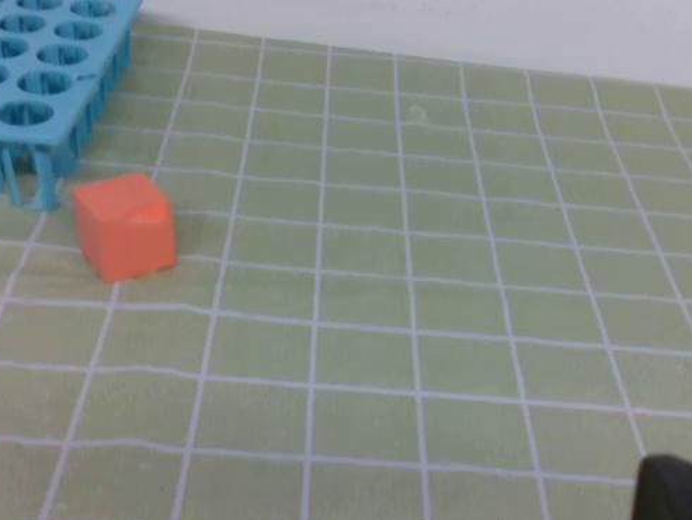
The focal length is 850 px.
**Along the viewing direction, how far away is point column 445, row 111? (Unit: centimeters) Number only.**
59.0

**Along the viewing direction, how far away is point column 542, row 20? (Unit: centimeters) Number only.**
64.7

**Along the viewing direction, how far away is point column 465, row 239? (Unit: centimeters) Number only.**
47.8

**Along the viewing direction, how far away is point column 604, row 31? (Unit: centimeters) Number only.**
65.2

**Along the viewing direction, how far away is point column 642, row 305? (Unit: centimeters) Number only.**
45.1

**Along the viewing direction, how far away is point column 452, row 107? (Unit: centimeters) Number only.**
59.6

